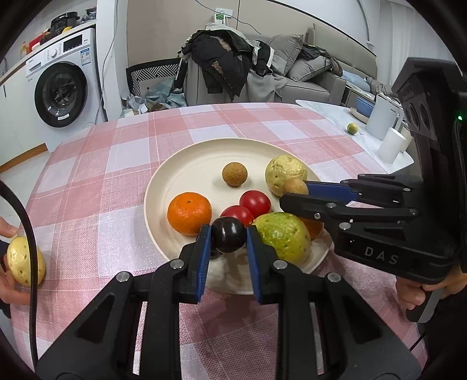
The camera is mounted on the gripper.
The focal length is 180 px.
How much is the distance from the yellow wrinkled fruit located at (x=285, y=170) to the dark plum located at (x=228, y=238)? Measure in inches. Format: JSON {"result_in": 3.8}
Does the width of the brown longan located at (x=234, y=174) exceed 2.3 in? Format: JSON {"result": false}
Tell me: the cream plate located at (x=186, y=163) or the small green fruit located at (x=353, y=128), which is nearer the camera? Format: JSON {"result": "cream plate"}
